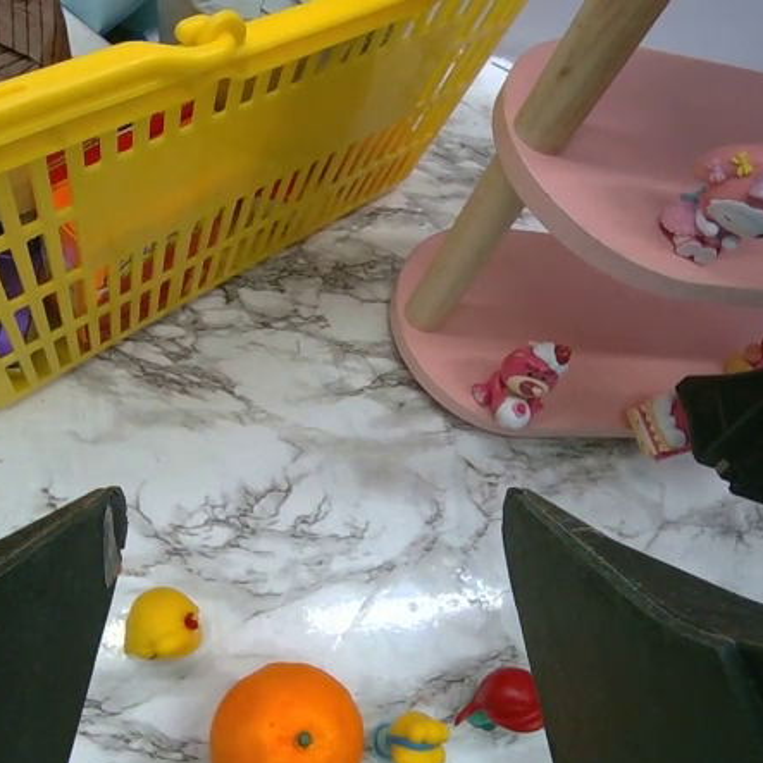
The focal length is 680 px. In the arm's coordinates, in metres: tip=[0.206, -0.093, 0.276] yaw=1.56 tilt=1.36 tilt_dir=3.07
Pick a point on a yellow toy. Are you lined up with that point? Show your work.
Yellow toy: at (161, 624)
Going straight down, the gripper lands at: (204, 664)
Offset right in the image ~ -0.027 m
Offset up in the image ~ 0.011 m
Image right, in the arm's axes = (cos(yaw), sin(yaw)) = (cos(1.56), sin(1.56)) = (0.011, 1.000)
Image up, in the arm's axes = (-sin(yaw), cos(yaw)) = (-1.000, 0.011)
Move = offset right * image right + offset up * image up = -0.027 * (0.011, 1.000) + 0.011 * (-1.000, 0.011) = (-0.011, -0.027) m
Target = tip + move = (0.206, -0.093) + (-0.011, -0.027) = (0.195, -0.120) m
Distance to move = sqrt((-0.011)**2 + (-0.027)**2) = 0.029 m
Lined up (within 0.02 m)? 0.029 >= 0.02, so no
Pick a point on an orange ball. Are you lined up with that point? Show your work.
Orange ball: at (288, 736)
Going straight down, the gripper lands at: (204, 664)
Offset right in the image ~ 0.035 m
Offset up in the image ~ -0.040 m
Image right, in the arm's axes = (cos(yaw), sin(yaw)) = (cos(1.56), sin(1.56)) = (0.011, 1.000)
Image up, in the arm's axes = (-sin(yaw), cos(yaw)) = (-1.000, 0.011)
Move = offset right * image right + offset up * image up = 0.035 * (0.011, 1.000) + (-0.040) * (-1.000, 0.011) = (0.040, 0.035) m
Target = tip + move = (0.206, -0.093) + (0.040, 0.035) = (0.246, -0.058) m
Distance to move = sqrt(0.040**2 + 0.035**2) = 0.053 m
Lined up (within 0.02 m)? 0.053 >= 0.02, so no
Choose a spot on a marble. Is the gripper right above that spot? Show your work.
Marble: at (303, 490)
Going straight down, the gripper lands at: (204, 664)
Offset right in the image ~ 0.055 m
Offset up in the image ~ 0.109 m
Image right, in the arm's axes = (cos(yaw), sin(yaw)) = (cos(1.56), sin(1.56)) = (0.011, 1.000)
Image up, in the arm's axes = (-sin(yaw), cos(yaw)) = (-1.000, 0.011)
Move = offset right * image right + offset up * image up = 0.055 * (0.011, 1.000) + 0.109 * (-1.000, 0.011) = (-0.108, 0.056) m
Target = tip + move = (0.206, -0.093) + (-0.108, 0.056) = (0.098, -0.037) m
Distance to move = sqrt((-0.108)**2 + 0.056**2) = 0.122 m
Lined up (within 0.02 m)? 0.122 >= 0.02, so no
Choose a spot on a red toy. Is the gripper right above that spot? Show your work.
Red toy: at (533, 369)
Going straight down, the gripper lands at: (204, 664)
Offset right in the image ~ 0.182 m
Offset up in the image ~ 0.171 m
Image right, in the arm's axes = (cos(yaw), sin(yaw)) = (cos(1.56), sin(1.56)) = (0.011, 1.000)
Image up, in the arm's axes = (-sin(yaw), cos(yaw)) = (-1.000, 0.011)
Move = offset right * image right + offset up * image up = 0.182 * (0.011, 1.000) + 0.171 * (-1.000, 0.011) = (-0.169, 0.184) m
Target = tip + move = (0.206, -0.093) + (-0.169, 0.184) = (0.037, 0.091) m
Distance to move = sqrt((-0.169)**2 + 0.184**2) = 0.250 m
Lined up (within 0.02 m)? 0.250 >= 0.02, so no
